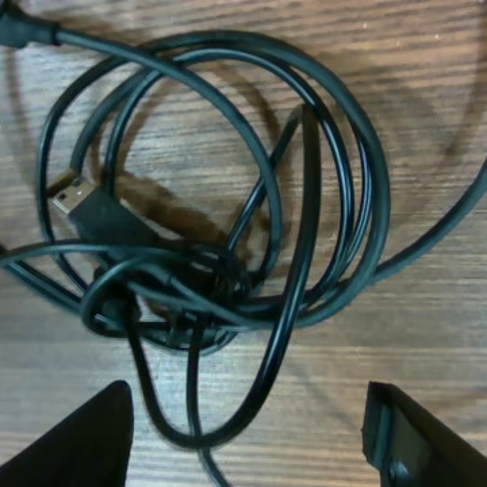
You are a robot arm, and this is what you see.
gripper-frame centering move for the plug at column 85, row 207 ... 5.2 cm to the left, 2.5 cm up
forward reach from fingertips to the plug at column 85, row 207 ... 5.3 cm
